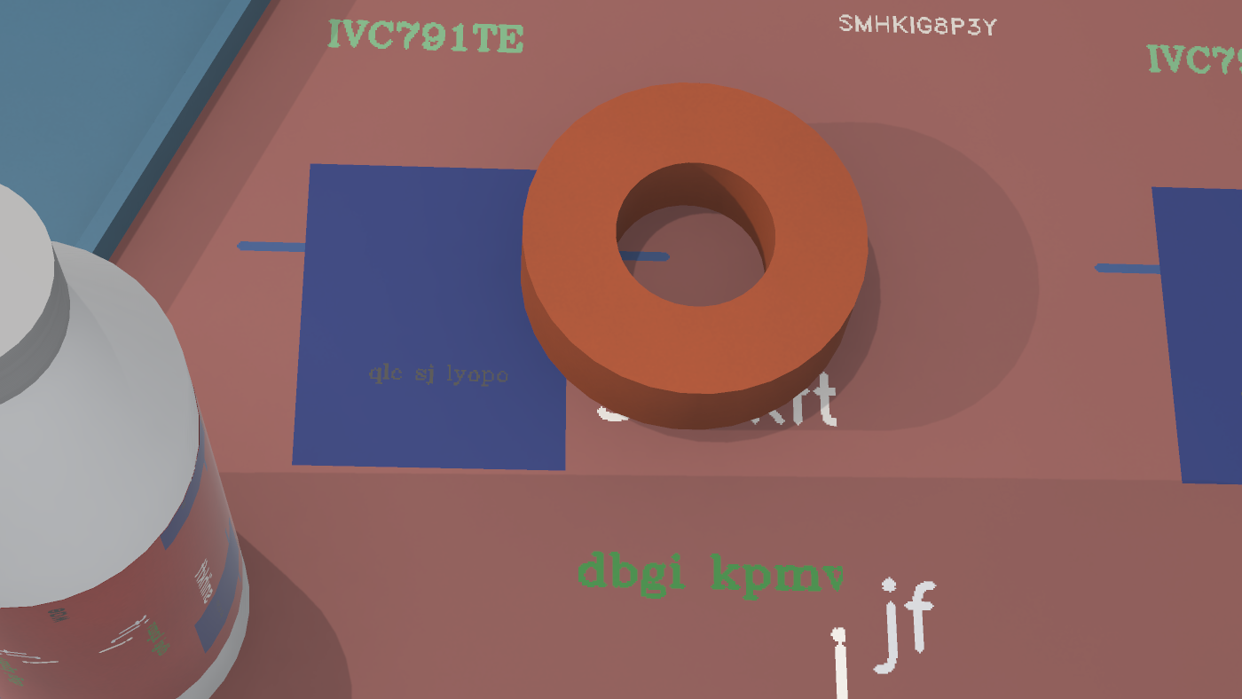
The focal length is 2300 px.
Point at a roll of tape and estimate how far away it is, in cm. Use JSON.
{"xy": [727, 176], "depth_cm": 46.6}
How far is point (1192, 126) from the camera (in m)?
0.50
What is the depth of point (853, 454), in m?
0.46
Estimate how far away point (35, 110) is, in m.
0.48
